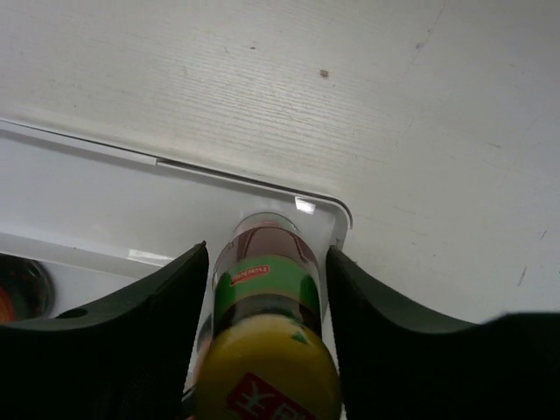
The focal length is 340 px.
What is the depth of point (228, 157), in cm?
25.8
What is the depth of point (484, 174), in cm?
26.8
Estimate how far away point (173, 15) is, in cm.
24.4
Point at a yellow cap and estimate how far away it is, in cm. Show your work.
Position in the image: (267, 369)
Endpoints: (201, 367), (334, 367)
Apparent size = 334 − 201 = 133 px
True size ≈ 3.3 cm
Distance = focal length × true size ÷ apparent size = 340 × 3.3 ÷ 133 = 8.4 cm
